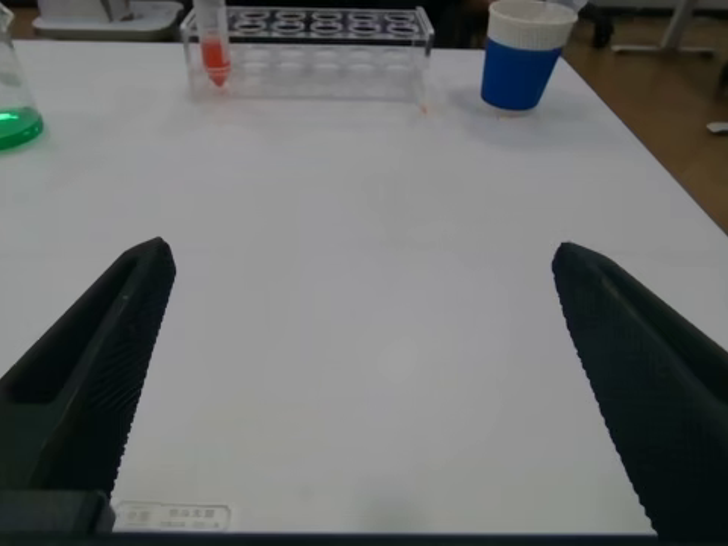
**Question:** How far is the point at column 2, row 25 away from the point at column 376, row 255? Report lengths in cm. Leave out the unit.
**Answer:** 35

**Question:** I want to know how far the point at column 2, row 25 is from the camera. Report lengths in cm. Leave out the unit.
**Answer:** 37

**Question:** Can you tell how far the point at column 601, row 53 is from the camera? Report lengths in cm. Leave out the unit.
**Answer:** 273

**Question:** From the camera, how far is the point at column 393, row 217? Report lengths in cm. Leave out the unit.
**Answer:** 37

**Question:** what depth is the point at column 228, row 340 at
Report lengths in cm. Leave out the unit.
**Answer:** 28

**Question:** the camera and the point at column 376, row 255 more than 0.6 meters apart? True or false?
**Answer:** false

